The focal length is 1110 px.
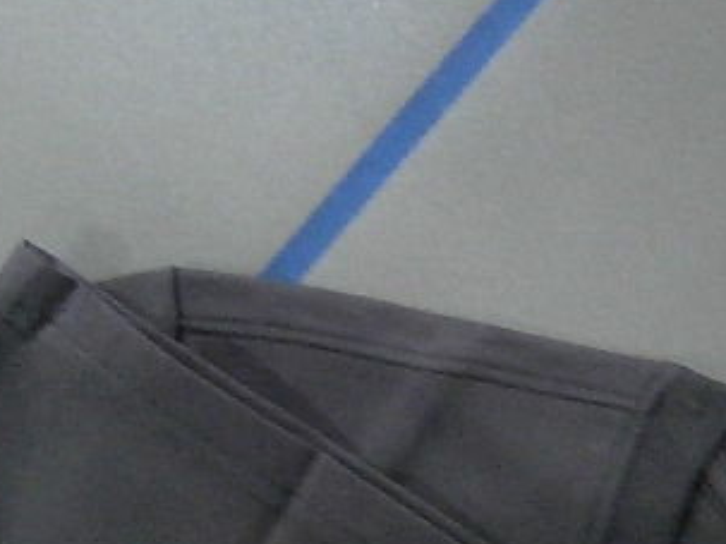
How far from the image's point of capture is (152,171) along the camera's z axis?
313mm

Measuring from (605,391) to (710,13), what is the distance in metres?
0.100

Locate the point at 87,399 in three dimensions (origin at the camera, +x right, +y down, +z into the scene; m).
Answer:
(-0.077, 0.035, 0.306)

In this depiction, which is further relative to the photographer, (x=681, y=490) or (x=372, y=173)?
(x=372, y=173)

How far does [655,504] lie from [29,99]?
0.206 meters

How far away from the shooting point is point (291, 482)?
0.293 meters

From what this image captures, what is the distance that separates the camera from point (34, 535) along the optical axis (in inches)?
11.92

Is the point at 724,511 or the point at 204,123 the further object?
the point at 204,123

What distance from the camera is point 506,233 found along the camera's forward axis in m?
0.295

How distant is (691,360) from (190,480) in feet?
0.444

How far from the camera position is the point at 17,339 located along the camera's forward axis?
1.023 ft

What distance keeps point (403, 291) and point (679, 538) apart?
0.094 meters

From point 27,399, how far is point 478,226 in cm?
13.5

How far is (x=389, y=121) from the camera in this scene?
0.304 metres

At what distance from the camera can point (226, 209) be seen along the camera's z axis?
0.308m

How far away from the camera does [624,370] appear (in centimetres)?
28.4

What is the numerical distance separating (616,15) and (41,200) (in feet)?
0.541

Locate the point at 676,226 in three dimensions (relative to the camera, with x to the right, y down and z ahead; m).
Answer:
(0.080, -0.011, 0.289)

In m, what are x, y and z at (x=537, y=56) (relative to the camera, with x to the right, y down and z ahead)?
(0.046, -0.056, 0.300)

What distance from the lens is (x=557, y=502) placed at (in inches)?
11.07

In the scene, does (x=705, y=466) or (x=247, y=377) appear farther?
(x=247, y=377)
